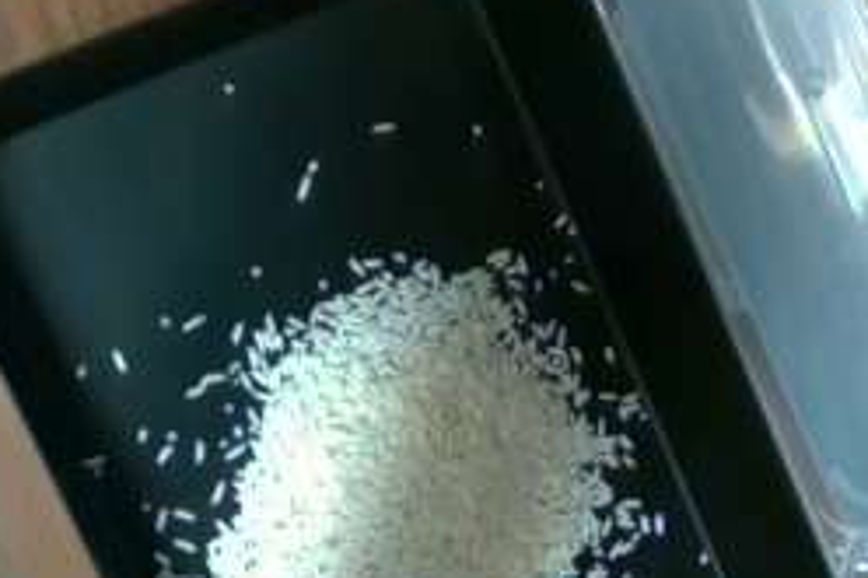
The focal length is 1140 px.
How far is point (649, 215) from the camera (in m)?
0.329
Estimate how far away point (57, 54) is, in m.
0.284
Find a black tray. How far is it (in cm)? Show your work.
Position in the image: (19, 176)
Opposite edges: (102, 575), (714, 316)
Size in pixels = sqrt((714 - 102)**2 + (575 - 316)**2) = 665 px
Real size ~ 18.9 cm
Depth = focal length * real size / size in pixels = 1140 * 18.9 / 665 = 32.4 cm
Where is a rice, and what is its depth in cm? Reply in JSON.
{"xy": [411, 478], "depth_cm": 33.2}
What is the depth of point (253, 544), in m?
0.319
